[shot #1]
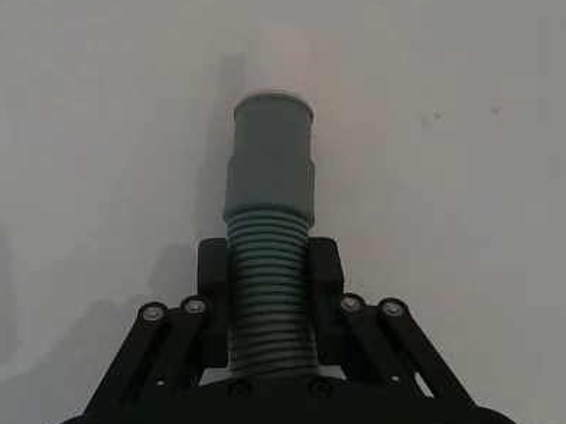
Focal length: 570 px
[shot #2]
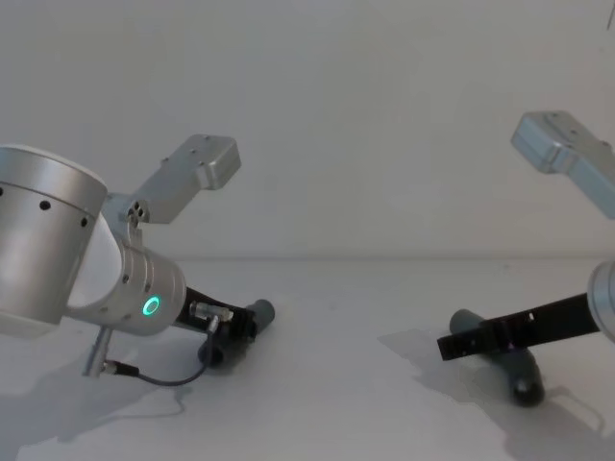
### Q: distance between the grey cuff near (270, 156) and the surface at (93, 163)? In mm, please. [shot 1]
approximately 77 mm

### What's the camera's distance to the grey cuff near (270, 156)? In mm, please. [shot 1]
approximately 174 mm

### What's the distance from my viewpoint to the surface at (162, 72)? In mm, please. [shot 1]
approximately 228 mm

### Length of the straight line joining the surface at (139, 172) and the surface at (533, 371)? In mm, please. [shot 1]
approximately 148 mm

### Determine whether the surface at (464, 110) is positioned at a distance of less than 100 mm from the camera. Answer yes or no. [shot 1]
no

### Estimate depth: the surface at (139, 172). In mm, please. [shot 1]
approximately 210 mm

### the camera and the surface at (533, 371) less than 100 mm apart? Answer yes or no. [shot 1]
no

